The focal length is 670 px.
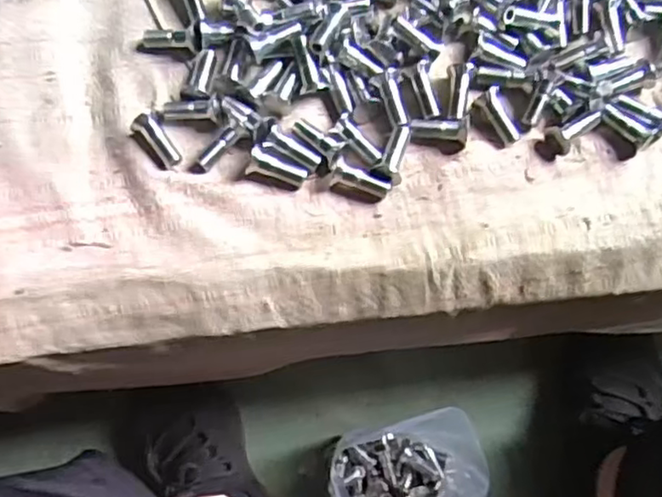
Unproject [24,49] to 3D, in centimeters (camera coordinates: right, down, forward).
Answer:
(-19.8, -12.8, 43.0)

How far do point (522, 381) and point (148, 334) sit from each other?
41.2 cm

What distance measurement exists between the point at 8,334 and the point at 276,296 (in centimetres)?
15.3

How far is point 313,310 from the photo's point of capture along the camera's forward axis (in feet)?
1.30

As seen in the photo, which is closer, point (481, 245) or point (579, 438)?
point (481, 245)

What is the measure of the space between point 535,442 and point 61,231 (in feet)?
1.57

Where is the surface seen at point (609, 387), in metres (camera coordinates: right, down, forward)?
(0.259, 0.129, 0.618)

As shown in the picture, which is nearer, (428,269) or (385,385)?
(428,269)

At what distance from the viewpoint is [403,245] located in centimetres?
38.9

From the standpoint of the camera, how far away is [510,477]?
0.64 meters

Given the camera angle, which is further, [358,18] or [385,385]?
[385,385]

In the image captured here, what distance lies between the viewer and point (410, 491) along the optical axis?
605 mm

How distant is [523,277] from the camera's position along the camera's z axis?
15.82 inches

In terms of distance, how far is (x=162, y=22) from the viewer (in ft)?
1.44

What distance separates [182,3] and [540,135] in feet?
0.81

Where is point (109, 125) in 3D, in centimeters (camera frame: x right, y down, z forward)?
(-13.9, -7.7, 41.8)

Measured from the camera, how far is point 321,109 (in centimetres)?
42.1

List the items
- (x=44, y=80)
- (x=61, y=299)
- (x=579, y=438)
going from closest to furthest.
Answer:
(x=61, y=299)
(x=44, y=80)
(x=579, y=438)

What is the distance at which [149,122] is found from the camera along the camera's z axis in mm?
401

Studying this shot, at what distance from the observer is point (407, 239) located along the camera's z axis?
0.39 m

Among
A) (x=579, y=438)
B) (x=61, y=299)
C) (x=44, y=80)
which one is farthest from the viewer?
(x=579, y=438)

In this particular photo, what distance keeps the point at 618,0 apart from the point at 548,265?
7.21 inches

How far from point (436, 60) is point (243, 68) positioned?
0.12 meters
